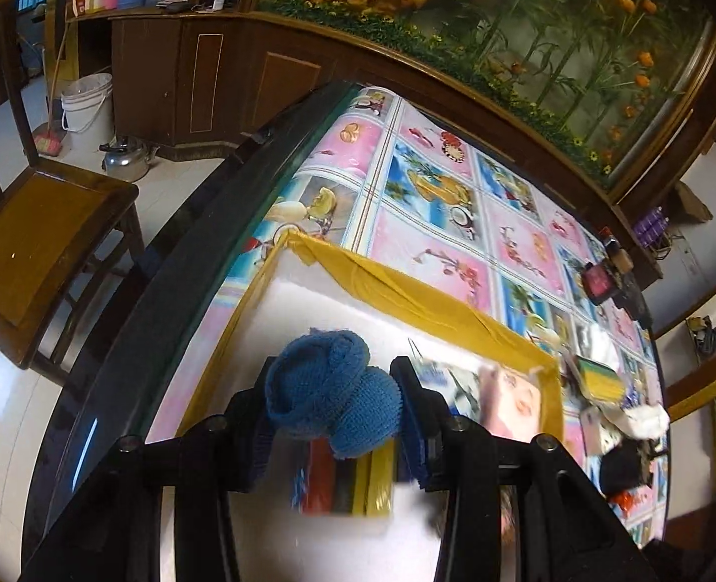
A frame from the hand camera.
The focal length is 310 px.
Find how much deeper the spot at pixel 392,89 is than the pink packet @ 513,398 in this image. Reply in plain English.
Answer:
Depth difference is 77 cm.
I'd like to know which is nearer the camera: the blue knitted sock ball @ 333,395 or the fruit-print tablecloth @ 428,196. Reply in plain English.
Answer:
Going with the blue knitted sock ball.
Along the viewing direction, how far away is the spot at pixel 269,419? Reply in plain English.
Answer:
It's roughly 9 cm from the lens.
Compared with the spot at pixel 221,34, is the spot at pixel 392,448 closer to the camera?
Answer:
Yes.
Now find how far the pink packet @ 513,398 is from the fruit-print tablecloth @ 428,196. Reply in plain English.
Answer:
Estimated: 22 cm.
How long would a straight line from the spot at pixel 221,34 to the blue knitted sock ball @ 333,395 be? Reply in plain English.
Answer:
I'd say 130 cm.
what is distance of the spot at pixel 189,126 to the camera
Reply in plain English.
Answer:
Looks like 106 cm.
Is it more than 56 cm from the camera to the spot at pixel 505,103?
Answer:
Yes.
